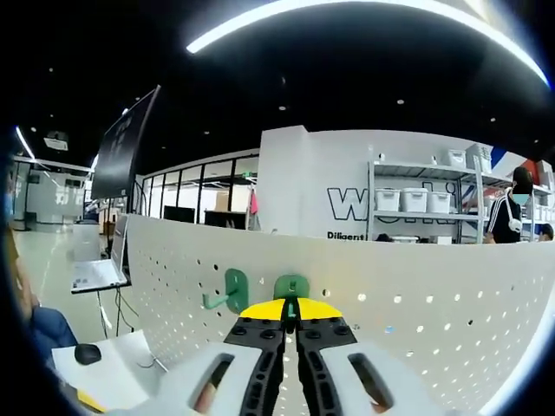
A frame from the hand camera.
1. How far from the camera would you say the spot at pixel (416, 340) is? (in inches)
around 3.5 inches
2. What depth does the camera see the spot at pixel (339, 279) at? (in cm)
around 11.6 centimetres
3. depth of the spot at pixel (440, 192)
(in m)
around 1.520 metres
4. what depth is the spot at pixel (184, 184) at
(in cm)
around 432.0 centimetres
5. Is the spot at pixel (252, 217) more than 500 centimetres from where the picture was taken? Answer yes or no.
no
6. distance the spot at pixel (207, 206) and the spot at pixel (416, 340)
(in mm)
around 4361 millimetres
